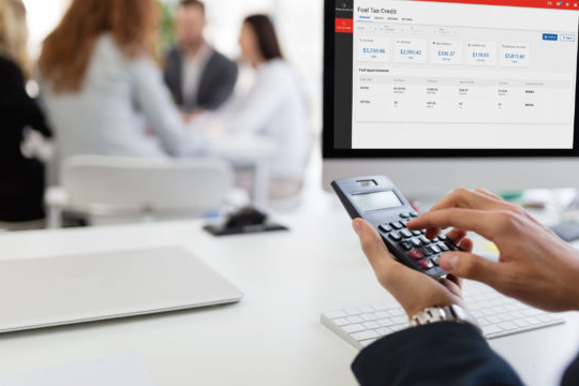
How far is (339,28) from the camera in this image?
33.6 inches

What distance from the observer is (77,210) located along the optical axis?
1875mm

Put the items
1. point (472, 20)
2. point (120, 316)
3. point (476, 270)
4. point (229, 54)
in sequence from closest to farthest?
1. point (476, 270)
2. point (120, 316)
3. point (472, 20)
4. point (229, 54)

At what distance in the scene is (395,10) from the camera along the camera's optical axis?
88 centimetres

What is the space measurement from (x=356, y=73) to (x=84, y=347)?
53 centimetres

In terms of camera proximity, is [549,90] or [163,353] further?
[549,90]

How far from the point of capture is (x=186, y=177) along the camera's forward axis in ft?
5.78

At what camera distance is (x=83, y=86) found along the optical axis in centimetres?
204

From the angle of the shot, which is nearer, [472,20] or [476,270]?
[476,270]

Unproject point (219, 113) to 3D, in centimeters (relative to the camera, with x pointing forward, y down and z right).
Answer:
(408, -56, -49)

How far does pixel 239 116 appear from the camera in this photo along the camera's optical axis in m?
3.07

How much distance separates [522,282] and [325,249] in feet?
1.76

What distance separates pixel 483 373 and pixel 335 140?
48cm

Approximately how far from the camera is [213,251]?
1.00 metres

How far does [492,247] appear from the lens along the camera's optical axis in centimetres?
109

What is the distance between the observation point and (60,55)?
2.01 meters

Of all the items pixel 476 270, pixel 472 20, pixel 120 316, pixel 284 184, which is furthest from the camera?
pixel 284 184

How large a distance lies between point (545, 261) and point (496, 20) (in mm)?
531

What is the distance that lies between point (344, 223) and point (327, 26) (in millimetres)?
513

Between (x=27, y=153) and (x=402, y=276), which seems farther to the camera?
(x=27, y=153)

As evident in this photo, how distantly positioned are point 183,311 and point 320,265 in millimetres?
291

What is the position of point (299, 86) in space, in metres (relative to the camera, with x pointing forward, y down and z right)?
(3.11, -0.57, 0.05)

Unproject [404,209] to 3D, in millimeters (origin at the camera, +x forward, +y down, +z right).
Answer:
(757, 21, 149)
